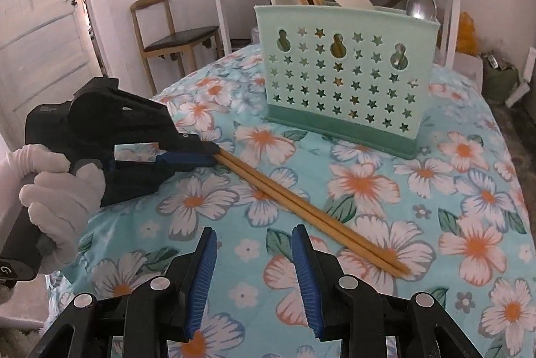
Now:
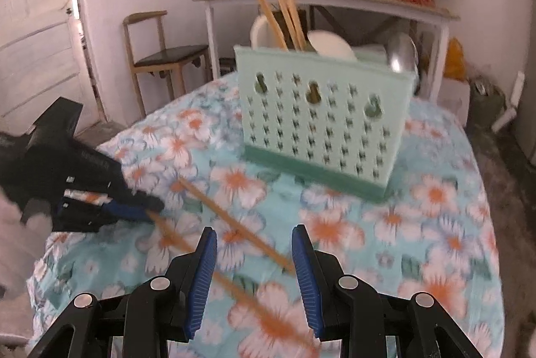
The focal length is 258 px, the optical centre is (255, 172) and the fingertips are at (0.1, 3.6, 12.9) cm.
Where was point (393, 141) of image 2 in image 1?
[420, 92]
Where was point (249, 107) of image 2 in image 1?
[272, 65]
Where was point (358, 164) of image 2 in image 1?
[386, 118]
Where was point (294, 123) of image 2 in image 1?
[319, 79]
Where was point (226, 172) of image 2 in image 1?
[252, 131]
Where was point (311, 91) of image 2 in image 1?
[336, 44]
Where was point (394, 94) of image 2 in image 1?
[419, 43]
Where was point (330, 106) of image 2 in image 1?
[355, 59]
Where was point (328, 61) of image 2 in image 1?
[351, 12]
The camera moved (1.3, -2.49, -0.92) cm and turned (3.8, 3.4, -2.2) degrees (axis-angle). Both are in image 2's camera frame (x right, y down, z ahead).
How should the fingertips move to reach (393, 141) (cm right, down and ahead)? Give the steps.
Same point in image 1: (420, 92)
Lens distortion: too large to triangulate
Depth by eye ≈ 20.6 cm
Right of the camera ≈ 12.3 cm
Down from the camera ≈ -2.7 cm
Offset = (right, down, depth) − fingertips = (12.3, -2.7, 20.6) − (0.1, 3.6, 12.9) = (12.2, -6.3, 7.7) cm
Between the fingers? no
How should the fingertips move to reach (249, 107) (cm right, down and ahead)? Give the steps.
Same point in image 1: (272, 65)
Lens distortion: too large to triangulate
Depth by eye ≈ 27.6 cm
Right of the camera ≈ -0.6 cm
Down from the camera ≈ -7.1 cm
Offset = (right, down, depth) − fingertips = (-0.6, -7.1, 27.6) − (0.1, 3.6, 12.9) = (-0.7, -10.7, 14.7) cm
Between the fingers? no
